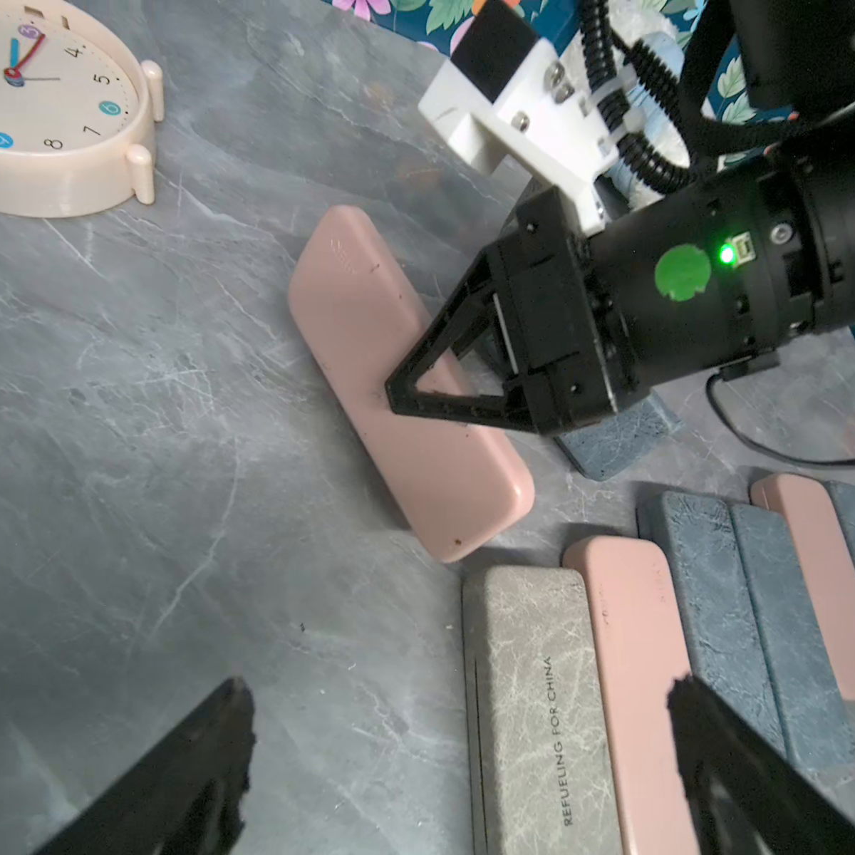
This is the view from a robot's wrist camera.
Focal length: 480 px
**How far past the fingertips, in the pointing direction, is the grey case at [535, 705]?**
3.6 inches

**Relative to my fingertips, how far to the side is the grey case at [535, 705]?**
right 1.2 inches

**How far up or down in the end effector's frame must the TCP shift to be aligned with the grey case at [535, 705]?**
down 5.2 inches

